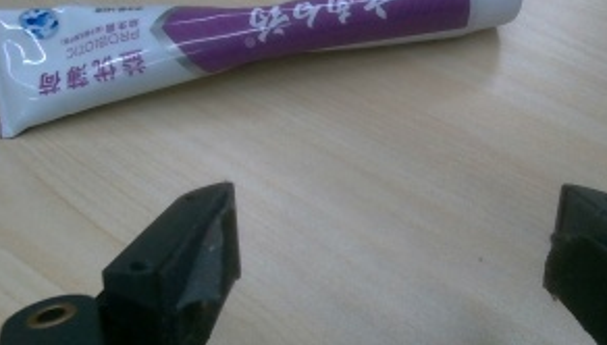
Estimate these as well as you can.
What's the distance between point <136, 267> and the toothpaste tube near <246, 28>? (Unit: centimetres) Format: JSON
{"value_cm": 11.0}

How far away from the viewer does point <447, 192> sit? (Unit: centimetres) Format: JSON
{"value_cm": 14.7}

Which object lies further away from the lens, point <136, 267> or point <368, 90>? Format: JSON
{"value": "point <368, 90>"}

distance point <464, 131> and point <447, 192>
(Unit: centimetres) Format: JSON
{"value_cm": 2.7}

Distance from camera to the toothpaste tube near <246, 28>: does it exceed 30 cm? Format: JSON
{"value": false}

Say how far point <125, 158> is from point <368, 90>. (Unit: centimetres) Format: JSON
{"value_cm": 9.1}

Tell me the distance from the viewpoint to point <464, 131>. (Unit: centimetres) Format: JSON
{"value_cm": 15.9}

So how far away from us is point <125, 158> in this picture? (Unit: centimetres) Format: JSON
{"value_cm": 16.5}

